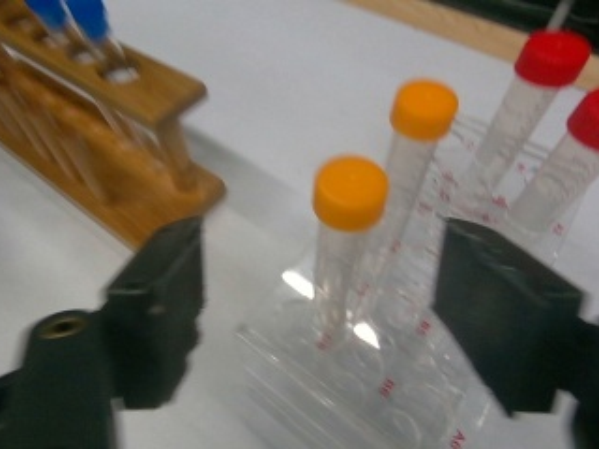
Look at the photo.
sensor-to-point (420,130) distance	137mm
sensor-to-point (279,118) distance	314mm
sensor-to-point (6,124) distance	256mm
sensor-to-point (100,96) distance	198mm
sensor-to-point (248,373) distance	201mm
sensor-to-point (545,64) distance	144mm
distance from camera to point (262,279)	232mm
